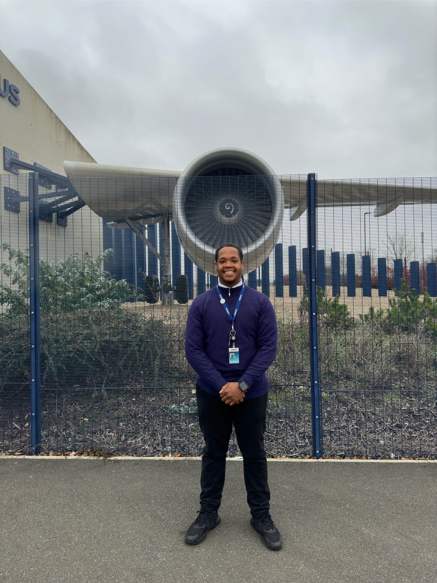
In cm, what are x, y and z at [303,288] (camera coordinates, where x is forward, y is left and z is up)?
(312, -74, 2)

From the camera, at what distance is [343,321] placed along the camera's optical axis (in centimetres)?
326

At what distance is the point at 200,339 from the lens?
7.07 feet

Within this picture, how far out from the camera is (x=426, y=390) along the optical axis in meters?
3.18

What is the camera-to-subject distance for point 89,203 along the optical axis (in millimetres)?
3170

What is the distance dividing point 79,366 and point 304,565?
2.35 metres

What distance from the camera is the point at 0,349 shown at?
3451mm

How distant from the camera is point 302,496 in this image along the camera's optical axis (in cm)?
258

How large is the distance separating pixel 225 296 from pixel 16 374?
8.12ft

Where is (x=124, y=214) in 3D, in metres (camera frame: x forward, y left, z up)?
(3.32, 0.87, 0.71)

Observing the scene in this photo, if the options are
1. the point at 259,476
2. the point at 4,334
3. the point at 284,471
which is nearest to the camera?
the point at 259,476

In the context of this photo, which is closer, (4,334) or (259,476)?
(259,476)

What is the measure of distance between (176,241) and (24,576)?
7.98ft

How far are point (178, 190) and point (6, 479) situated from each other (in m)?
2.74

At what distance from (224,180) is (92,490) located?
2726mm

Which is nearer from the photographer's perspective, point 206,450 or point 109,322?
point 206,450

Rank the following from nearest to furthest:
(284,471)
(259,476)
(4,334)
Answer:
(259,476) < (284,471) < (4,334)

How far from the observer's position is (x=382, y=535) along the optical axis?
2170 mm

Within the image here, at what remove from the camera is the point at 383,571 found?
1.90 m

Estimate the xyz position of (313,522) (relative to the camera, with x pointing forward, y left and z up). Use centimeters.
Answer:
(229, -61, -147)

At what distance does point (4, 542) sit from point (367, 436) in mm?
2953

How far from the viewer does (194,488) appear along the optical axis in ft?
8.86

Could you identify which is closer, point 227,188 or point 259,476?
point 259,476
